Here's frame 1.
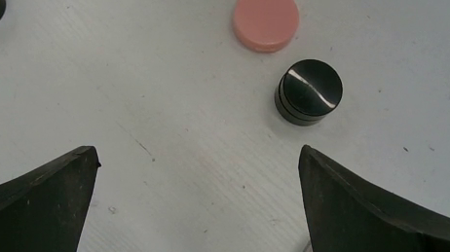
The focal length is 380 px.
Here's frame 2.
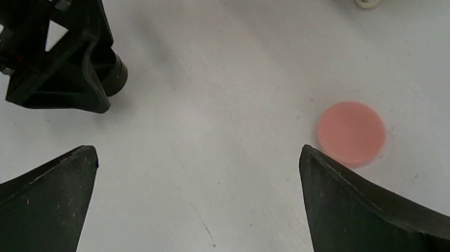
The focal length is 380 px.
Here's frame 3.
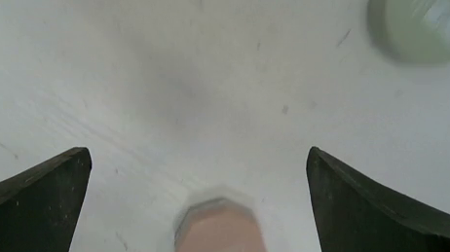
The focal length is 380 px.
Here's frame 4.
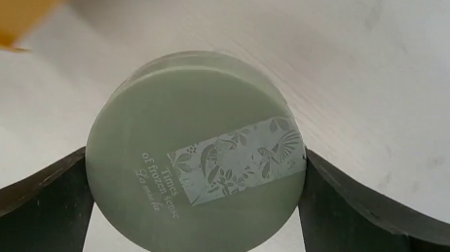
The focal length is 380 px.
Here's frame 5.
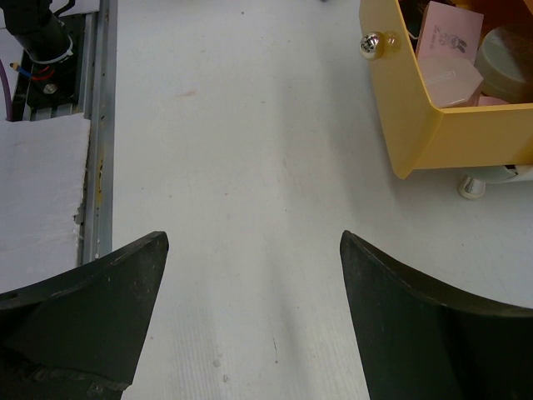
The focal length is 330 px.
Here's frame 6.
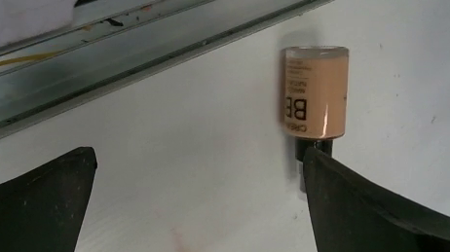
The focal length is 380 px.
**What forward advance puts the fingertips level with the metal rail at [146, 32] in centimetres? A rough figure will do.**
7

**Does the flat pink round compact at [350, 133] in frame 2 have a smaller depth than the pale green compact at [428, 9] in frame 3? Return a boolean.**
false

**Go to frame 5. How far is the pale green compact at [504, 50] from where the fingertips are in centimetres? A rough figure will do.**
29

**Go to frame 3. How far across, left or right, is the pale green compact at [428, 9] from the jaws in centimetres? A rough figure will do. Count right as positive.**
15

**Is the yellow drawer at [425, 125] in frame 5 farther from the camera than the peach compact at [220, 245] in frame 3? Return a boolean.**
false

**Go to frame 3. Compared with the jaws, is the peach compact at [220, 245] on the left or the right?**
right

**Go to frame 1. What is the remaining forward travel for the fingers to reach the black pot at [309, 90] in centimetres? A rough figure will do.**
11

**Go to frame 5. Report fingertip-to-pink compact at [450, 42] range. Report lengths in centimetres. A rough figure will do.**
28

